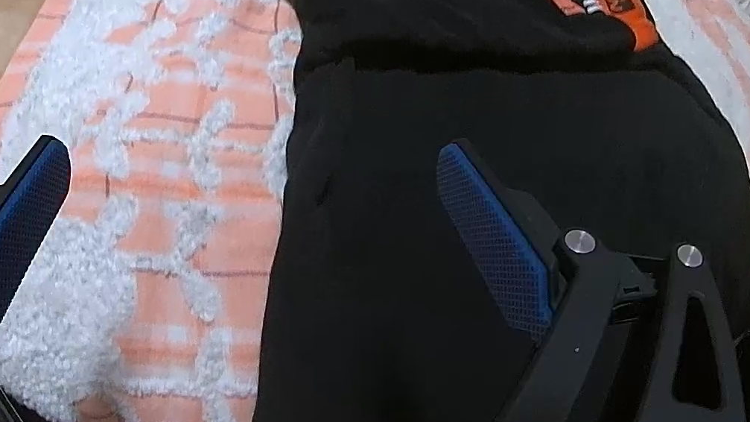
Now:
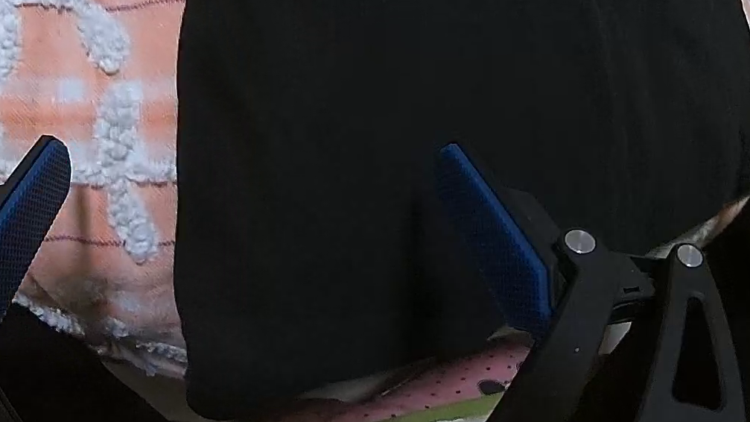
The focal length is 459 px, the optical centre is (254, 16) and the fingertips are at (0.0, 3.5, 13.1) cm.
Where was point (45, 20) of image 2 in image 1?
[155, 282]
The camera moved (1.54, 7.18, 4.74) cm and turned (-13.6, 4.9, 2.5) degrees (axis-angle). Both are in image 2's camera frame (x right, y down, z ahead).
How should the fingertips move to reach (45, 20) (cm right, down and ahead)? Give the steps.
Match in image 1: (155, 282)
Lens distortion: too large to triangulate
Estimated depth ≈ 14.0 cm
Right of the camera ≈ -6.9 cm
Down from the camera ≈ 0.1 cm
From the fingertips = (right, down, depth) - fingertips = (-6.9, 0.1, 14.0) - (0.0, 3.5, 13.1) = (-6.9, -3.4, 0.9) cm
Between the fingers? no
